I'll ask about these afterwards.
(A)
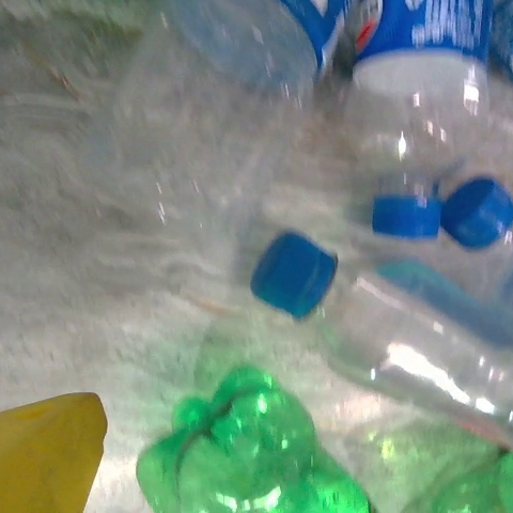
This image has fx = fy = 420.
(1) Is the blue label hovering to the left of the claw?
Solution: no
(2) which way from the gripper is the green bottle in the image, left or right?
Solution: left
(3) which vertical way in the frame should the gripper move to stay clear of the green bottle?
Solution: up
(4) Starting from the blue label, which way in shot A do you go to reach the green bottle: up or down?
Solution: down
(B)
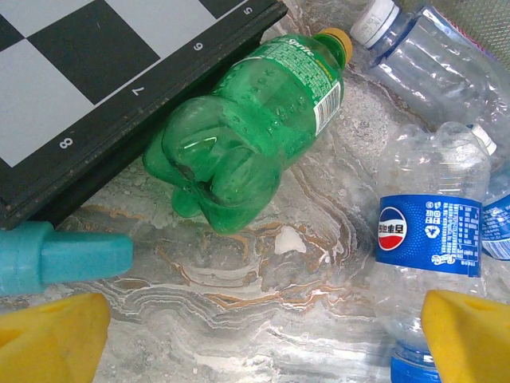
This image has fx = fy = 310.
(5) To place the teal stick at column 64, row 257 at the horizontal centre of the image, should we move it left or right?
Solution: right
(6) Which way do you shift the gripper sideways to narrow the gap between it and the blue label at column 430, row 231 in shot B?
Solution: right
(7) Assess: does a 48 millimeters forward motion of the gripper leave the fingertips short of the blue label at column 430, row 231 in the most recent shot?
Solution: yes
